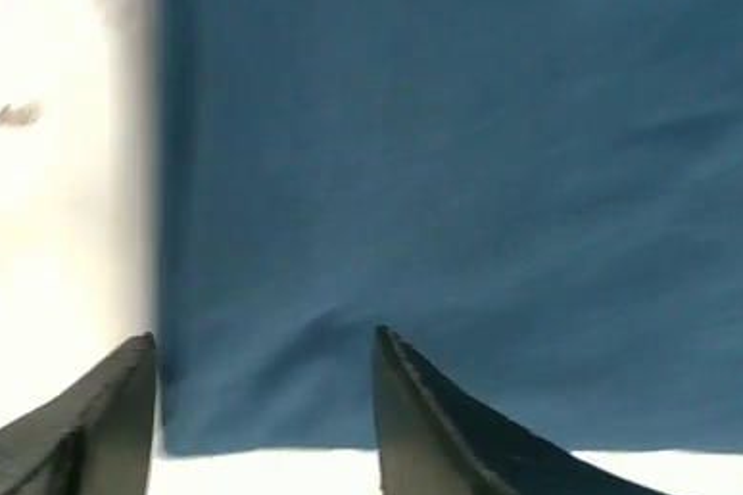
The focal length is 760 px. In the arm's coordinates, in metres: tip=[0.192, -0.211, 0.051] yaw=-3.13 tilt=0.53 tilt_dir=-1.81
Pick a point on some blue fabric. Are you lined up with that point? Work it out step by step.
Blue fabric: at (517, 79)
Where the gripper would land: (243, 288)
Offset right in the image ≈ 0.063 m
Offset up in the image ≈ 0.047 m
Image right, in the arm's axes = (cos(yaw), sin(yaw)) = (cos(-3.13), sin(-3.13)) = (-1.000, -0.012)
Image up, in the arm's axes = (-sin(yaw), cos(yaw)) = (0.012, -1.000)
Move = offset right × image right + offset up × image up = 0.063 × (-1.000, -0.012) + 0.047 × (0.012, -1.000) = (-0.062, -0.048) m
Target = tip + move = (0.192, -0.211) + (-0.062, -0.048) = (0.130, -0.259) m
Length of the move = √((-0.062)² + (-0.048)²) = 0.078 m
Lined up (within 0.02 m)? 0.078 ≥ 0.02, so no
